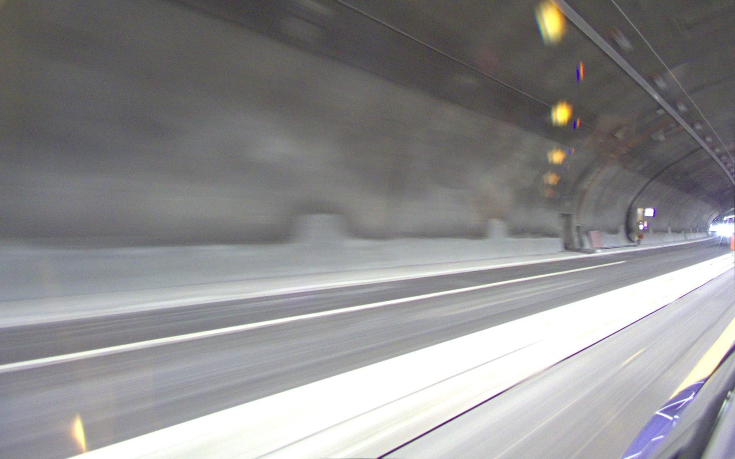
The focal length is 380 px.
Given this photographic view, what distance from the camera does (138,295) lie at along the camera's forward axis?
7.34 m

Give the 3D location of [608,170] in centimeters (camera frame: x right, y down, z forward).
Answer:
(1528, -325, 2362)

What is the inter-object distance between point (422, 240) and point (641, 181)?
24717 millimetres

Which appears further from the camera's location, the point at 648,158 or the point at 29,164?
the point at 648,158

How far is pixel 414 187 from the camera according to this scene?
13.6m

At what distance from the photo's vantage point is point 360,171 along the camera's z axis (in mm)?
11927

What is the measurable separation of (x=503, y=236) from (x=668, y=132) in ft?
46.6

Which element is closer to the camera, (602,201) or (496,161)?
(496,161)

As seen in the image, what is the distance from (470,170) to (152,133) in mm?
11509

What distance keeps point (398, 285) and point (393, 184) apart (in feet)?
14.8

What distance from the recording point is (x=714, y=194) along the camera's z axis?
52896 mm

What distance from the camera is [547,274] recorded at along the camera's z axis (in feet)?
39.3

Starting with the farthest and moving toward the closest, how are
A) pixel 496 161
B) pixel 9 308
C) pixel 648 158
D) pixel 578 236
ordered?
pixel 648 158
pixel 578 236
pixel 496 161
pixel 9 308

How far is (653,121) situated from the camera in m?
20.6

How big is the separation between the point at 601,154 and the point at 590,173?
137 centimetres

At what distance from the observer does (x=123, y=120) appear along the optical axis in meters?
7.68

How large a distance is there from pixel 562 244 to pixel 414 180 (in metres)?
12.9

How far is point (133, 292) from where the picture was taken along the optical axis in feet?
24.8

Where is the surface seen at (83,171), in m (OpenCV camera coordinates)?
(-5.50, -1.02, 7.49)

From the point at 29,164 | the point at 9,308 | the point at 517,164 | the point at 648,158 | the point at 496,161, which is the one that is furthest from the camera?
the point at 648,158

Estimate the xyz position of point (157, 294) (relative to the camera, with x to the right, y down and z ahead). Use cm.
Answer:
(-401, 130, 744)

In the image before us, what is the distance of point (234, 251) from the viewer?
370 inches

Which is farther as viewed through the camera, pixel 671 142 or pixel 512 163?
pixel 671 142
